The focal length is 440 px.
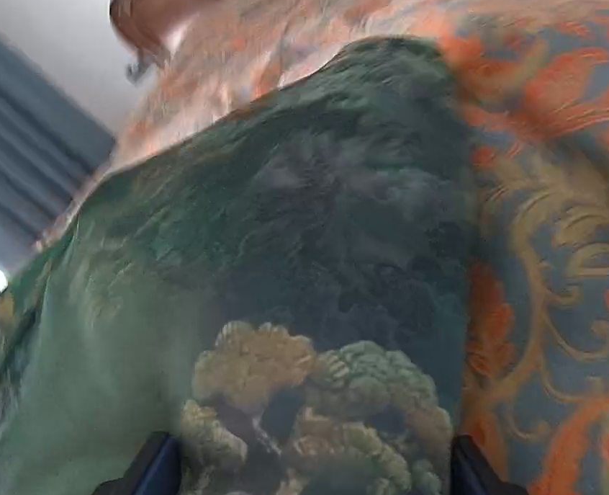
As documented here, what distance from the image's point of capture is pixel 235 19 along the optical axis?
1167mm

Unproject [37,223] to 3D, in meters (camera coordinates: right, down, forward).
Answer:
(-1.231, -0.158, 1.796)

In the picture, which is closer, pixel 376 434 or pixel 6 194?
pixel 376 434

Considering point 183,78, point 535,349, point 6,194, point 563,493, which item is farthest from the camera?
point 6,194

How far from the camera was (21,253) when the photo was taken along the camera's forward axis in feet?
5.610

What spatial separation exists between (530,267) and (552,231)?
0.059 ft

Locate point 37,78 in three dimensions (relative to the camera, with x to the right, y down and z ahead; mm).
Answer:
(-1432, -982, 1986)

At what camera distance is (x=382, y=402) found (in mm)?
95

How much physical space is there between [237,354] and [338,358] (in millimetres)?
25

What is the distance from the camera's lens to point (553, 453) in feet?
0.309

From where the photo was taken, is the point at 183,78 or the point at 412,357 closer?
the point at 412,357

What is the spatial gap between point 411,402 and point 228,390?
43mm

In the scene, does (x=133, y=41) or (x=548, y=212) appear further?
(x=133, y=41)

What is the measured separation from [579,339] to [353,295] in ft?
0.231

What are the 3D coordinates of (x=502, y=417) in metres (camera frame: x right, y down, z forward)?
(0.057, 0.047, 0.111)

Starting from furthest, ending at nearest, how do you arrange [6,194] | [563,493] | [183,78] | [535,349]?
[6,194] > [183,78] > [535,349] > [563,493]

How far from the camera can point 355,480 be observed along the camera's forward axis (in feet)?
0.273

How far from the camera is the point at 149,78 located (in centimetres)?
198.7

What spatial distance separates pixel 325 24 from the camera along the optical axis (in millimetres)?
658

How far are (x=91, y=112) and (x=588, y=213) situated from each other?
2.550 metres

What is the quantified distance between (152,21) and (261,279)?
6.226 ft

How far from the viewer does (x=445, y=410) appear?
9.7 cm

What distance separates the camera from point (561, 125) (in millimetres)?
164
